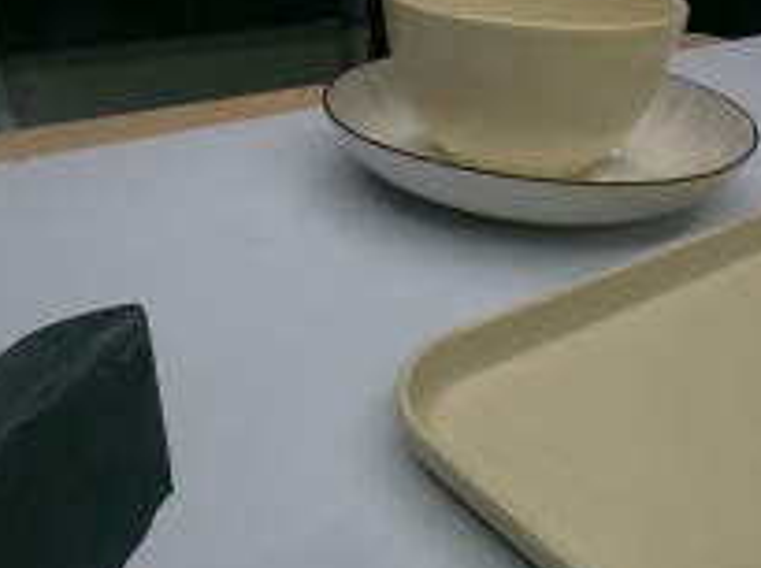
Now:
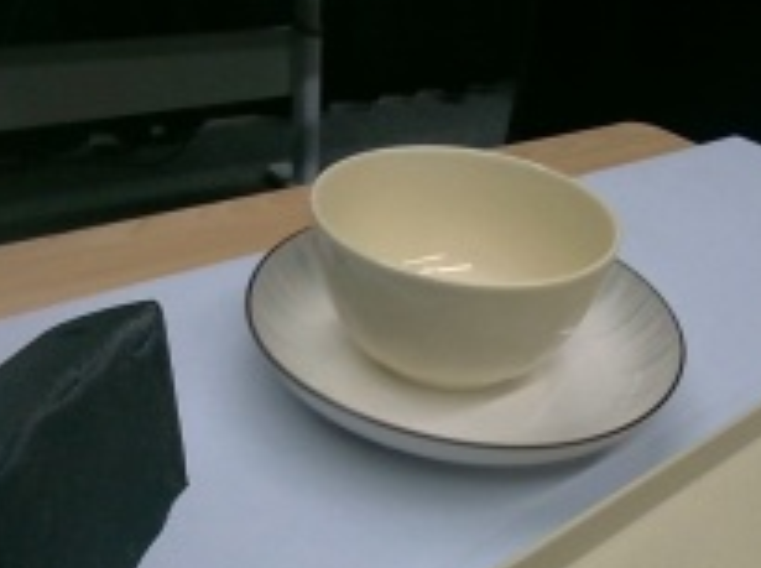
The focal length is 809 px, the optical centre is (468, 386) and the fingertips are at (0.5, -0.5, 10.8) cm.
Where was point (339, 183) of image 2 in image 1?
out of view
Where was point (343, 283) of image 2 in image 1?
[417, 53]
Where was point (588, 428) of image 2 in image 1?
[664, 175]
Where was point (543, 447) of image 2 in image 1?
[618, 184]
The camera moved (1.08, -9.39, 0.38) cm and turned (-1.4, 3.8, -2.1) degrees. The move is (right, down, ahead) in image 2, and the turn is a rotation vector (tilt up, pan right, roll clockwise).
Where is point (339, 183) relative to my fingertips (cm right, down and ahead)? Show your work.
In image 1: out of view, so can't triangulate
Depth by eye ≈ 32.9 cm
Right of the camera = (x − centre x) × depth ÷ focal length = (339 − 468) × 32.9 ÷ 809 = -5.2 cm
Down from the camera = (y − centre y) × depth ÷ focal length = (183 − 386) × 32.9 ÷ 809 = -8.3 cm
From the fingertips = (right, down, depth) − fingertips = (-5.2, -8.3, 32.9) − (0.5, -0.5, 10.8) = (-5.7, -7.8, 22.1) cm
If I closed now, would that point be between the fingertips? no
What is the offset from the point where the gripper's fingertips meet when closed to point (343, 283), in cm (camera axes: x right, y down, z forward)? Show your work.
In image 1: (417, 53)
Lens distortion: small
With the camera's turn undone = (417, 53) rotated by (1.4, -3.8, 2.1) degrees = (375, 25)
Shift in y = 25 − 283 = -258 px
Pixels from centre = 25 − 386 = -361 px
Depth = (focal length × move down − pixels from centre × move ahead) ÷ shift = (809 × (-9.39) − (-361) × 0.38) ÷ (-258) = (-7596.51 − (-137.18)) ÷ (-258) = -7459.33 ÷ (-258) = 28.9 cm
Right of the camera = (x − centre x) × depth ÷ focal length = (343 − 468) × 28.9 ÷ 809 = -4.5 cm
Down from the camera = (y − centre y) × depth ÷ focal length = (283 − 386) × 28.9 ÷ 809 = -3.7 cm
From the fingertips = (right, down, depth) − fingertips = (-4.5, -3.7, 28.9) − (0.5, -0.5, 10.8) = (-5.0, -3.2, 18.1) cm
If I closed now, would that point be between the fingertips? no
